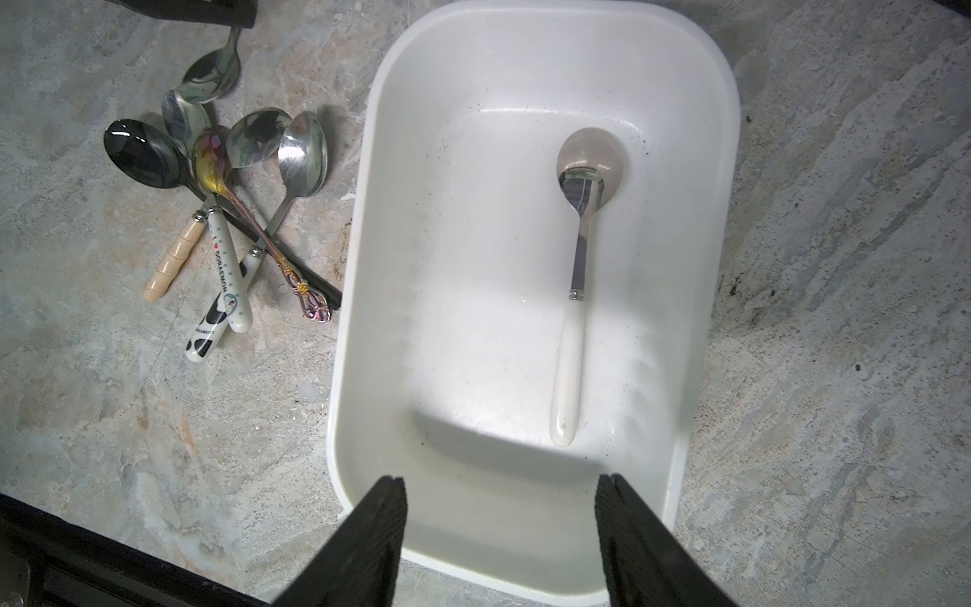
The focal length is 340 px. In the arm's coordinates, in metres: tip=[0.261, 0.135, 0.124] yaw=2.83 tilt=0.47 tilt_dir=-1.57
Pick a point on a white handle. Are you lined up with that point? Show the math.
White handle: at (564, 412)
Spot straight below the gripper: (522, 383)
Offset right in the image ≈ 0.025 m
Offset up in the image ≈ -0.014 m
Image right, in the arm's axes = (cos(yaw), sin(yaw)) = (cos(2.83), sin(2.83)) = (-0.952, 0.307)
Image up, in the arm's axes = (-sin(yaw), cos(yaw)) = (-0.307, -0.952)
Move = offset right · image right + offset up · image up = 0.025 · (-0.952, 0.307) + (-0.014) · (-0.307, -0.952) = (-0.020, 0.021) m
Target = tip + move = (0.261, 0.135) + (-0.020, 0.021) = (0.241, 0.156) m
Length of the move = √((-0.020)² + 0.021²) = 0.029 m
Lined up (within 0.02 m)? 0.029 ≥ 0.02, so no
